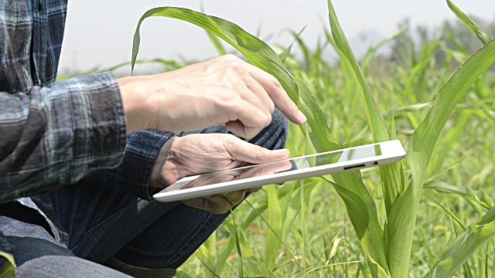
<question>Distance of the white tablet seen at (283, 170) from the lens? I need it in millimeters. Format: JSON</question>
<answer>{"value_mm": 1131}</answer>
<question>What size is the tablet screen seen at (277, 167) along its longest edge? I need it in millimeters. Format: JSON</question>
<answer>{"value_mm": 206}</answer>
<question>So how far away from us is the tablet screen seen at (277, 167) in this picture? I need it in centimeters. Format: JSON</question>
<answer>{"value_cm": 114.7}</answer>
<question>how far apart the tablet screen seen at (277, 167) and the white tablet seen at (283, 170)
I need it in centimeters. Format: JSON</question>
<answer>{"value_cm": 1.7}</answer>
